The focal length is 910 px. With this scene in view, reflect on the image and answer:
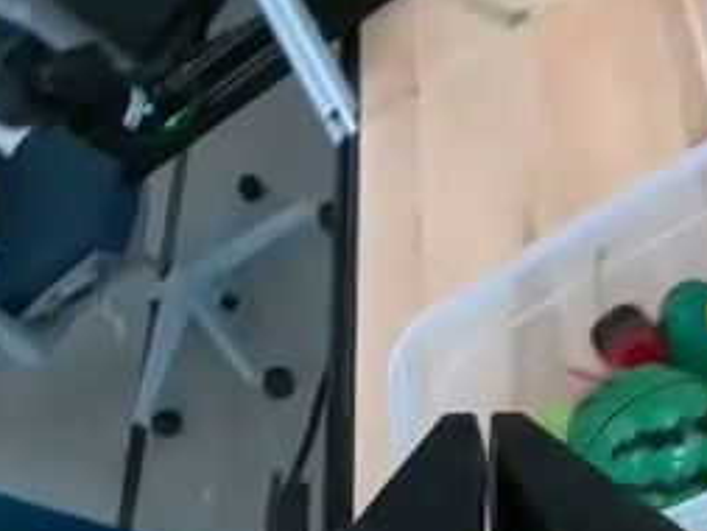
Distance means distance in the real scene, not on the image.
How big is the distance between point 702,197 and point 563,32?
233 mm

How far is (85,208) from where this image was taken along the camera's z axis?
173.2cm

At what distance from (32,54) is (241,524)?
1.27 meters

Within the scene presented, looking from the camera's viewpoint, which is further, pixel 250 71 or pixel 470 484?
pixel 250 71

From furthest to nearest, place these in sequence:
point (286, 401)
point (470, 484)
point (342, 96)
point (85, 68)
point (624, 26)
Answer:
1. point (286, 401)
2. point (85, 68)
3. point (342, 96)
4. point (624, 26)
5. point (470, 484)

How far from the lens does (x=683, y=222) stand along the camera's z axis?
0.32 m

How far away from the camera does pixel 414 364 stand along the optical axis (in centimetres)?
36.5

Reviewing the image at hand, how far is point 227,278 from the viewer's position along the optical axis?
7.374 feet

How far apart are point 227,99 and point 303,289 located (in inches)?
49.90

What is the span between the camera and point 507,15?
22.17 inches

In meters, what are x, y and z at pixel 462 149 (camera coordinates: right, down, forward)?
(0.065, -0.068, 0.535)

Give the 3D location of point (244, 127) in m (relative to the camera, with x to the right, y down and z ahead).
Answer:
(-0.299, -0.383, 2.561)

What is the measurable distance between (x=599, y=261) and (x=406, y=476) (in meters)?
0.27

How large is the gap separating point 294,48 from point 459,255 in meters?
0.22

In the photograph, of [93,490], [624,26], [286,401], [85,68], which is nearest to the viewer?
[624,26]

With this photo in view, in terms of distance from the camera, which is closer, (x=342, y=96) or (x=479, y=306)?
(x=479, y=306)

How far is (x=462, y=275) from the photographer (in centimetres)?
48.7

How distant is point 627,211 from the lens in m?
0.32

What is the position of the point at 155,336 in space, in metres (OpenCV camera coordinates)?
(-0.460, 0.168, 2.140)

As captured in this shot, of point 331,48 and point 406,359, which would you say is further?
point 331,48

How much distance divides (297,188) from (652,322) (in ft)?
6.21

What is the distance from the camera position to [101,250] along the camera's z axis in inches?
66.81

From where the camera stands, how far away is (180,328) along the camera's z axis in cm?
214.4
